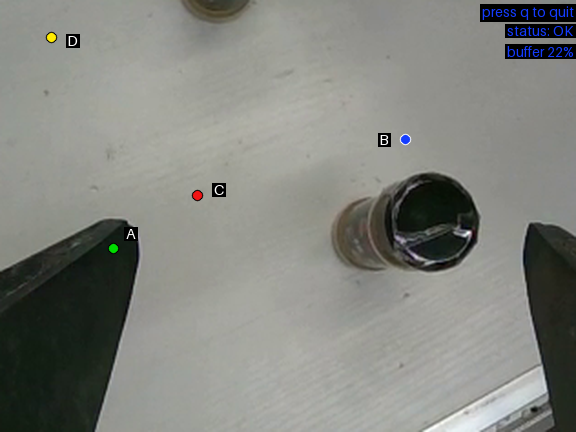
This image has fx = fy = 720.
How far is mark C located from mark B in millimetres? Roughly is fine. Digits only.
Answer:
120
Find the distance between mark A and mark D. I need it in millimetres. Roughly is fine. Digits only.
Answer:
273
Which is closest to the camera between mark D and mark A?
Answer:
mark A
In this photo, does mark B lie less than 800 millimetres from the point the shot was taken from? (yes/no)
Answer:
Yes.
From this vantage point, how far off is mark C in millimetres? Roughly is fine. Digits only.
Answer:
384
